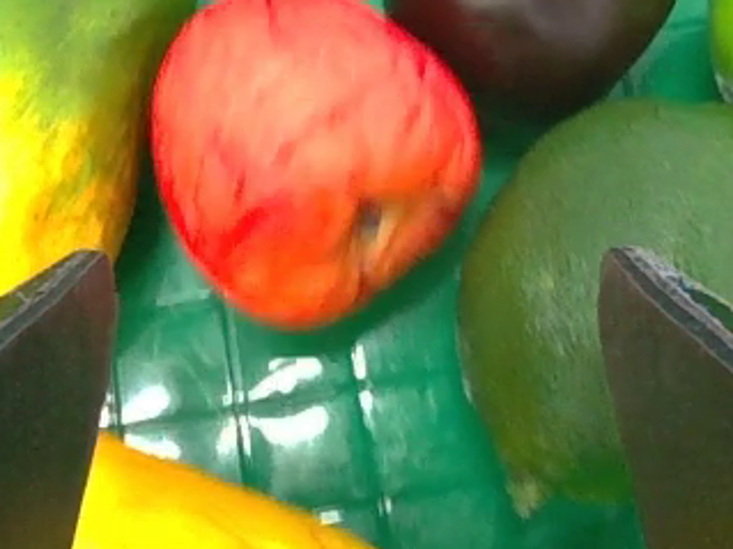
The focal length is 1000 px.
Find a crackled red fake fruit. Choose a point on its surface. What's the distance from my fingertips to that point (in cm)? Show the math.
Where the fingertips would meet: at (357, 269), depth ~ 14.9 cm
Crackled red fake fruit: at (311, 111), depth ~ 18.2 cm
Ahead = object depth - fingertip depth = 18.2 - 14.9 = 3.3 cm
Right of the fingertips ~ -0.9 cm
Down from the fingertips ~ -2.5 cm
Distance = sqrt(ahead**2 + right**2 + down**2) = sqrt(3.3**2 + (-0.9)**2 + (-2.5)**2) = 4.2 cm
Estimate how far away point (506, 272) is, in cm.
18.5
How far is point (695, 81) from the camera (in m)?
0.255
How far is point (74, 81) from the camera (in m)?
0.199
